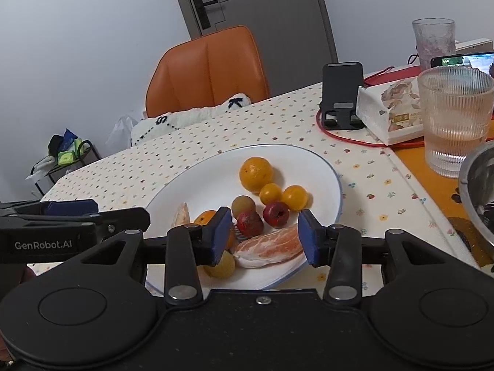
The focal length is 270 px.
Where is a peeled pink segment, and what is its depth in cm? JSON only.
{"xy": [281, 246], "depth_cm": 20.2}
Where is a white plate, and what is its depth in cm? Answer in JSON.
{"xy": [210, 185], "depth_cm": 31.9}
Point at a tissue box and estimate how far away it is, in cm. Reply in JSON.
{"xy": [388, 108], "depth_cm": 28.1}
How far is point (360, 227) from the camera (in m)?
0.224
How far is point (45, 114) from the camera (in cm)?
160.1
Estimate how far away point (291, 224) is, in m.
0.248
